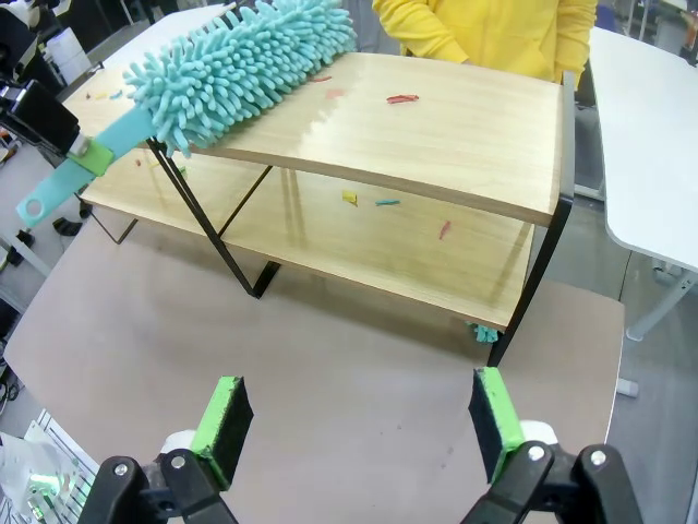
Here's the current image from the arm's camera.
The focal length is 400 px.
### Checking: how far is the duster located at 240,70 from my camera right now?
33.1 centimetres, roughly.

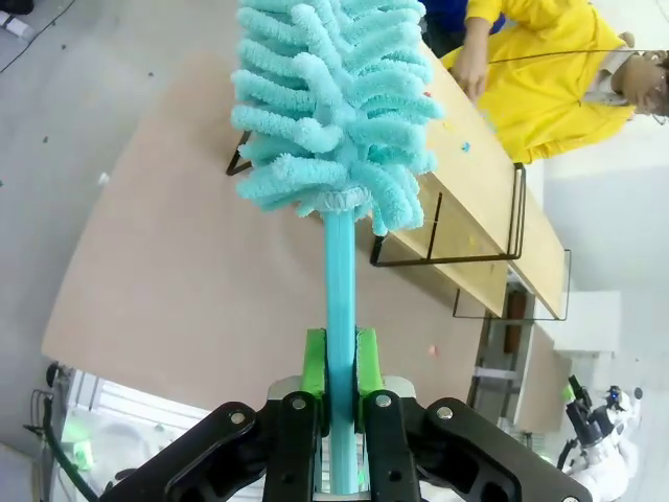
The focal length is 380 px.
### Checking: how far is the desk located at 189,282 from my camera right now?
60.0 centimetres, roughly.

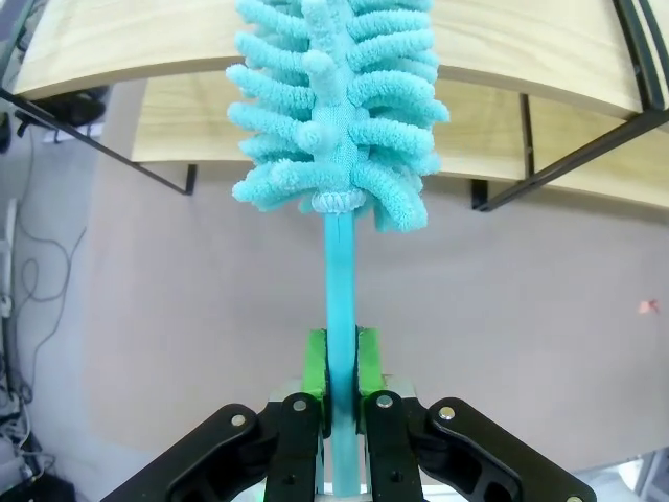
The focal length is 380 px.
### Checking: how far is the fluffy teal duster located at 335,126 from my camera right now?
11.7 centimetres, roughly.

